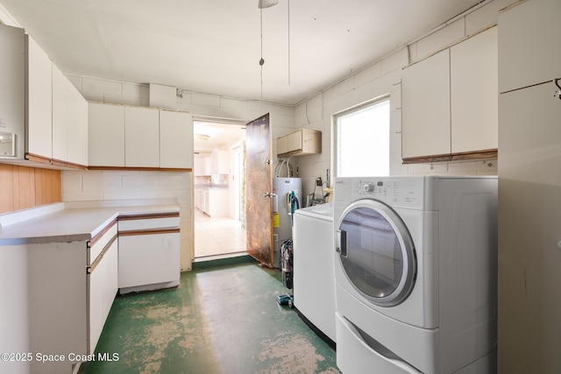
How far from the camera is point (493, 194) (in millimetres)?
1259

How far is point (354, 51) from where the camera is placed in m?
2.41

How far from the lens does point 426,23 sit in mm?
1983

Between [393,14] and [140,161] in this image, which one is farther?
[140,161]

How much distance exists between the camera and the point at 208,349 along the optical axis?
1750 mm

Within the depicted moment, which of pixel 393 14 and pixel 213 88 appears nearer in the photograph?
pixel 393 14

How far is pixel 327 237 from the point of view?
1730 mm

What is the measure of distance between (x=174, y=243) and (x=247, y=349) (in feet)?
4.81

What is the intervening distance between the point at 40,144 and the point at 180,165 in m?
1.44

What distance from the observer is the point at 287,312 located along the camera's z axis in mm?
2250

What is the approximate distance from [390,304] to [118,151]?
9.90 feet

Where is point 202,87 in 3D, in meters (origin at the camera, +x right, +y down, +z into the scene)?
(-1.05, -1.33, 3.26)

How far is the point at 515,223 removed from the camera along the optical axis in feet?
3.79

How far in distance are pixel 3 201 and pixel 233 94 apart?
265cm

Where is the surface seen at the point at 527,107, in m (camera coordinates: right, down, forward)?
(1.12, -0.36, 1.10)

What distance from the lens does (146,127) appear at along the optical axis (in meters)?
2.89

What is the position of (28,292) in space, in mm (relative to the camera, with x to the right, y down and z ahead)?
(-1453, 606, 1408)

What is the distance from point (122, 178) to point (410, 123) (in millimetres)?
3198

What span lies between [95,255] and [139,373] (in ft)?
2.66

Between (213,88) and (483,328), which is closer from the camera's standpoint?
(483,328)

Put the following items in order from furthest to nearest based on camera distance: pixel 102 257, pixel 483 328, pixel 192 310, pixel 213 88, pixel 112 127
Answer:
pixel 213 88
pixel 112 127
pixel 192 310
pixel 102 257
pixel 483 328

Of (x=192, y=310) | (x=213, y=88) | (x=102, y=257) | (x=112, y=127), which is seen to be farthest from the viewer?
(x=213, y=88)

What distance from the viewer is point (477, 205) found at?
119cm
